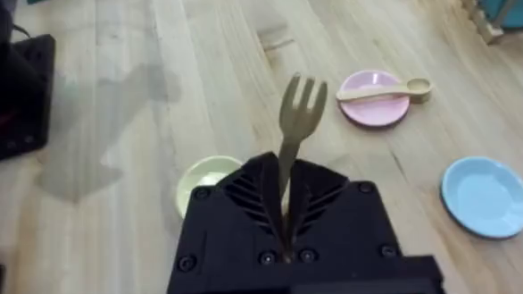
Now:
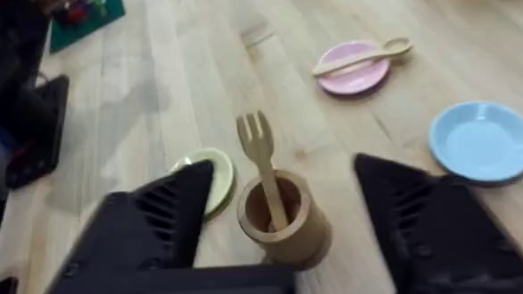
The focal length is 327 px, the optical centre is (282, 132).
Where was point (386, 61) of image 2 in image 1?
[407, 98]
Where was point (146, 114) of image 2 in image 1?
[153, 101]
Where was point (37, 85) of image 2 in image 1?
[15, 39]
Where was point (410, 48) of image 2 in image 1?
[430, 91]
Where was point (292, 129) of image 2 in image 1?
[311, 149]
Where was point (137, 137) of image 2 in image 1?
[143, 127]
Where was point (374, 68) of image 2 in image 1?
[394, 103]
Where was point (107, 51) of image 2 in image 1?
[103, 15]
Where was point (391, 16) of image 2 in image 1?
[412, 50]
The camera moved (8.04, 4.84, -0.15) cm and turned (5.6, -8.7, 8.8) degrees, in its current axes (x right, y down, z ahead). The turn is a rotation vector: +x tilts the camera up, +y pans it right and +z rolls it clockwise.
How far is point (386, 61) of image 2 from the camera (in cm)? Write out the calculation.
Same point in image 1: (407, 98)
Lens distortion: small
With the camera's turn undone = (407, 98) rotated by (-5.6, 8.7, -8.8) degrees = (462, 105)
Disparity in x = 462 − 386 = 76 px
Pixels from centre = 462 − 282 = 180 px
Depth = (focal length × move right − pixels from centre × move ahead) / disparity = (327 × 8.04 − 180 × (-0.15)) / 76 = (2629.08 − (-27)) / 76 = 2656.08 / 76 = 34.9 cm
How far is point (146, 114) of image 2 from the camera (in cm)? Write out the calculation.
Same point in image 1: (153, 101)
Lens distortion: small
With the camera's turn undone = (153, 101) rotated by (-5.6, 8.7, -8.8) degrees = (207, 149)
Disparity in x = 207 − 146 = 61 px
Pixels from centre = 207 − 282 = -75 px
Depth = (focal length × move right − pixels from centre × move ahead) / disparity = (327 × 8.04 − (-75) × (-0.15)) / 61 = (2629.08 − 11.25) / 61 = 2617.83 / 61 = 42.9 cm
